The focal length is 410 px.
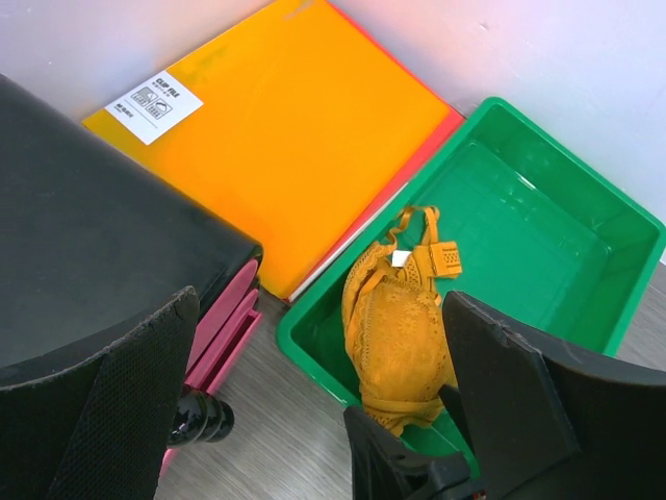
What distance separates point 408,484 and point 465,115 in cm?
43.6

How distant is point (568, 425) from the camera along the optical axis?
0.076 metres

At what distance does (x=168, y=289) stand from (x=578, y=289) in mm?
434

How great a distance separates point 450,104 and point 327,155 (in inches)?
8.07

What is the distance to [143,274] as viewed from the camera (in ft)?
0.650

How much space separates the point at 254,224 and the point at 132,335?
276 millimetres

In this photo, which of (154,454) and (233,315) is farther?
(233,315)

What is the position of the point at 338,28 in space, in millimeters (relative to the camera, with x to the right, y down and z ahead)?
(6, -265, 482)

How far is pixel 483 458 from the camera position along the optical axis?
0.380 ft

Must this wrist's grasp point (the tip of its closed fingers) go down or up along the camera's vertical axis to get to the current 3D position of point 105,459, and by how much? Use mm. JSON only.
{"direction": "down", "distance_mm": 26}

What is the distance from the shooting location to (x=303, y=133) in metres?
0.418

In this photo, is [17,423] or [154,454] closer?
[17,423]

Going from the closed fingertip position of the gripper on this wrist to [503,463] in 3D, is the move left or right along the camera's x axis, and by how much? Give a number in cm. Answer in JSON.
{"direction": "right", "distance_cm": 4.7}

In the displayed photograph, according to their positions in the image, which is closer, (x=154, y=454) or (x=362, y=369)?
(x=154, y=454)

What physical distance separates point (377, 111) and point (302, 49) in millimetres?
113

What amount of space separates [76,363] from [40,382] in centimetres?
1.3

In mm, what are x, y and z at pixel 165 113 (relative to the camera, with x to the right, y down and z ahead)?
(-160, -132, 386)

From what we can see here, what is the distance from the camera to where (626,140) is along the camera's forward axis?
16.35 inches

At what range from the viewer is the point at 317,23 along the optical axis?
47.8 centimetres

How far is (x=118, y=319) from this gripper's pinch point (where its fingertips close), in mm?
105

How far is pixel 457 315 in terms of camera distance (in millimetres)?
137

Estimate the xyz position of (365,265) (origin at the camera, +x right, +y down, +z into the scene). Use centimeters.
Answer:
(2.7, 1.1, 35.4)

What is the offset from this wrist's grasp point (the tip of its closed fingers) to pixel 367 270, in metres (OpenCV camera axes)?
(0.033, -0.003, 0.206)

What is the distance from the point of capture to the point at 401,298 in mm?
350

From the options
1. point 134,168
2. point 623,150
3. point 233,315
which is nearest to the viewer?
point 134,168

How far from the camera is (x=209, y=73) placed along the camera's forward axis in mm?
418

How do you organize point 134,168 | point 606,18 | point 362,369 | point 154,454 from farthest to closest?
point 606,18 → point 362,369 → point 134,168 → point 154,454
